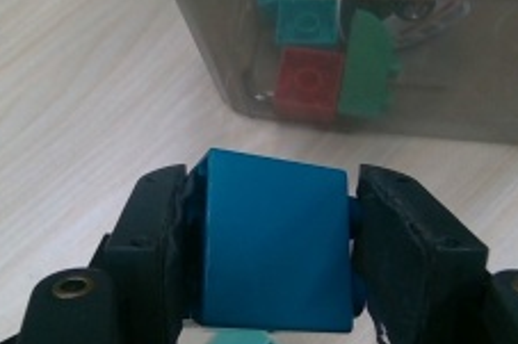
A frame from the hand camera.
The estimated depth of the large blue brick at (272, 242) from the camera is 9.6cm.
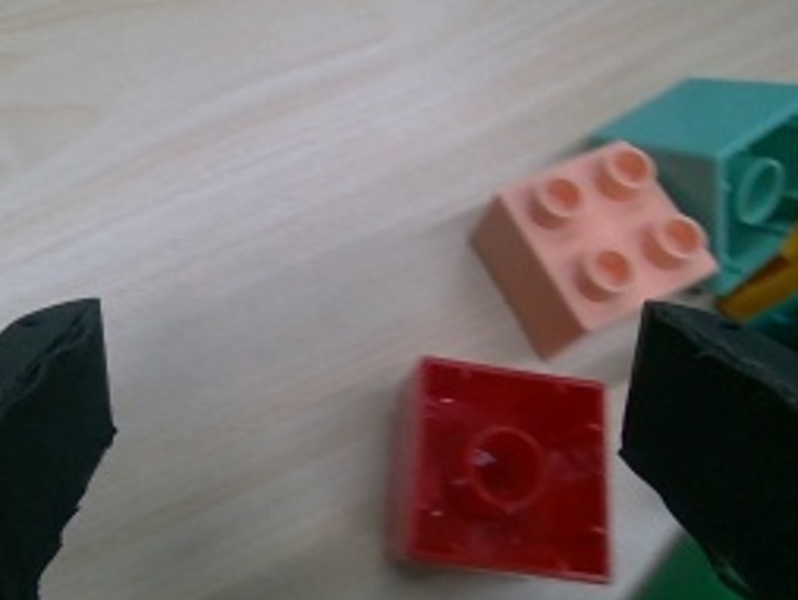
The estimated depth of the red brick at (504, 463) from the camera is 11.5cm.
